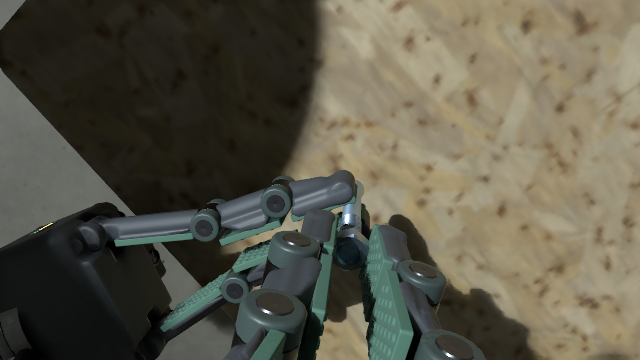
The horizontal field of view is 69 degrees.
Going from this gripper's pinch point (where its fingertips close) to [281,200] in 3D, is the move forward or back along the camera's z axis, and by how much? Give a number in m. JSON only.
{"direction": "forward", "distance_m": 0.059}

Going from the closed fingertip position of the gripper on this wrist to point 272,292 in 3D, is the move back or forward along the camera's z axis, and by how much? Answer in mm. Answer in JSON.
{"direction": "back", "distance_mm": 55}

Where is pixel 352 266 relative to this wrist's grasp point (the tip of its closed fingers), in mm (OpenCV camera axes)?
(2, 2, 13)

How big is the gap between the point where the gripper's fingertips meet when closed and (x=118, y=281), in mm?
147

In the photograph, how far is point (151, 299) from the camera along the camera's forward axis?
0.889 ft

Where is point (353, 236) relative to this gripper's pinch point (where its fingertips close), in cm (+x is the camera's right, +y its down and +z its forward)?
(0.2, -1.0, 1.0)

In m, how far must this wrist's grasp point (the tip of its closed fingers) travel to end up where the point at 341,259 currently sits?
0.015

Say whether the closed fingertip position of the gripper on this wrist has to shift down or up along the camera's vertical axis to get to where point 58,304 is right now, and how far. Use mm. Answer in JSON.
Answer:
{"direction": "down", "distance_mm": 32}

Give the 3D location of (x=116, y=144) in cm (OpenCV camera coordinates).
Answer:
(-14.6, -2.5, 33.2)

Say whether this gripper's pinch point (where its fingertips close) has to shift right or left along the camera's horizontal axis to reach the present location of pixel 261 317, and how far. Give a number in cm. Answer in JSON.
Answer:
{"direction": "left", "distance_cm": 2.4}

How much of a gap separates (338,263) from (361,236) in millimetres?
14

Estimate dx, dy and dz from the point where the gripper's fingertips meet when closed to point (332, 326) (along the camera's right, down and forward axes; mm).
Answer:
(-1, 81, 189)

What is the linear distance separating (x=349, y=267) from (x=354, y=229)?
15 mm

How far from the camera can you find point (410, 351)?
12.2cm

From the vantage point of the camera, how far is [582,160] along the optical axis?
0.309 meters

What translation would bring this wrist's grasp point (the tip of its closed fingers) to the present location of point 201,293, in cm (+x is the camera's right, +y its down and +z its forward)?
(-7.8, 3.2, 9.5)

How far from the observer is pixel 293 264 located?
5.33 inches

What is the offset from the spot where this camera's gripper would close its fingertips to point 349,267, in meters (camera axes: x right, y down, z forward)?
(0.001, 0.002, 0.014)

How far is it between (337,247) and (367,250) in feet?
0.038

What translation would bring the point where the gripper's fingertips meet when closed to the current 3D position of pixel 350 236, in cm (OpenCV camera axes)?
(0.1, -1.0, 1.0)
